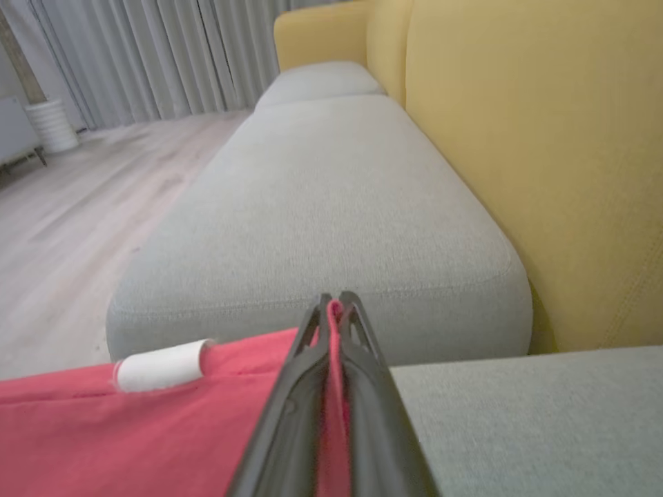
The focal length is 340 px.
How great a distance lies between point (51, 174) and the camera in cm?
222.5

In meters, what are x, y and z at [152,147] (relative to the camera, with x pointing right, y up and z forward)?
(-1.265, 0.712, 2.439)

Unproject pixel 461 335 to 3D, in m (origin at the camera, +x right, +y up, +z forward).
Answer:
(0.153, -0.102, 0.390)

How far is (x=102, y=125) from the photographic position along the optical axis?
10.841 feet

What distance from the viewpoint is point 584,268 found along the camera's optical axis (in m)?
0.373

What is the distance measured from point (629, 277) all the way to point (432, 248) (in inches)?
7.81

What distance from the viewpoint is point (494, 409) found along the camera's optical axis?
0.719 ft

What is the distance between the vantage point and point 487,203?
597 mm

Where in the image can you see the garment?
(97, 429)

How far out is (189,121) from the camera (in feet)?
9.976

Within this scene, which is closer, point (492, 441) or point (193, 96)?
point (492, 441)

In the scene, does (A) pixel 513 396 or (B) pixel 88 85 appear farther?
(B) pixel 88 85

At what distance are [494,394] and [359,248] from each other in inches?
9.29

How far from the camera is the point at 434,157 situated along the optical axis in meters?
0.675

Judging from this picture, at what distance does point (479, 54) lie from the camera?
0.613m

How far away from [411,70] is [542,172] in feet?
2.805

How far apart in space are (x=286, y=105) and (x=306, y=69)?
1.027m

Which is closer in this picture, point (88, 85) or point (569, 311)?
point (569, 311)
